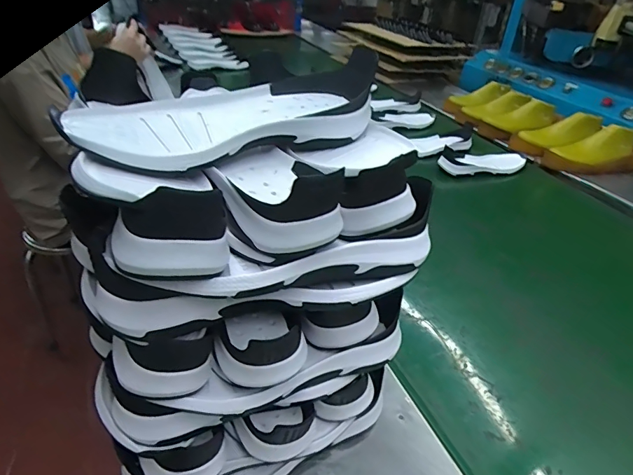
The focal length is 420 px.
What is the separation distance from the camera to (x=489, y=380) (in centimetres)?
59.7

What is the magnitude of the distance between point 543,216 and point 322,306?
1.178 meters

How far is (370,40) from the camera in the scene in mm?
2056

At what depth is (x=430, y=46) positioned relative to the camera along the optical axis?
5.821 feet

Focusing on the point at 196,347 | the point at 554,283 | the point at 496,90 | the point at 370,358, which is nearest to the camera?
the point at 196,347

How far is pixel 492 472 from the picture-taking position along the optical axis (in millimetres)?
484

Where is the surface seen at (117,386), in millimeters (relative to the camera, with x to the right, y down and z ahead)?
(-155, 116, 332)

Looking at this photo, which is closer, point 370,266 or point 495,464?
point 370,266

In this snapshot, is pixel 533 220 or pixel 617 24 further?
pixel 617 24

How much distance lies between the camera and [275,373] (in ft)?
1.105

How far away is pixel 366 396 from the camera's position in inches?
17.67

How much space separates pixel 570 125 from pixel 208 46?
1.603 meters

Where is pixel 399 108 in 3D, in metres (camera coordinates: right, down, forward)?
(0.291, -0.451, 1.490)

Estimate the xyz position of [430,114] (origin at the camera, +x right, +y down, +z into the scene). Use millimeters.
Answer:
(386, -417, 1442)

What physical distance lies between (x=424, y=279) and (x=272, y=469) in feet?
1.478

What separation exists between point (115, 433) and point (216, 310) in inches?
5.98

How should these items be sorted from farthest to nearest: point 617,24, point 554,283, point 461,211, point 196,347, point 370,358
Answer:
1. point 617,24
2. point 461,211
3. point 554,283
4. point 370,358
5. point 196,347

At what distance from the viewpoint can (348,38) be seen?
2067 millimetres

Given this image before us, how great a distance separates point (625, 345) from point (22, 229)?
144.8 centimetres

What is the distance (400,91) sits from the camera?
1.812 metres

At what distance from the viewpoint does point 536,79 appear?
2.136m

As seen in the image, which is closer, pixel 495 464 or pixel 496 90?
pixel 495 464

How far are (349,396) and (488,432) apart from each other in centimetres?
22.2
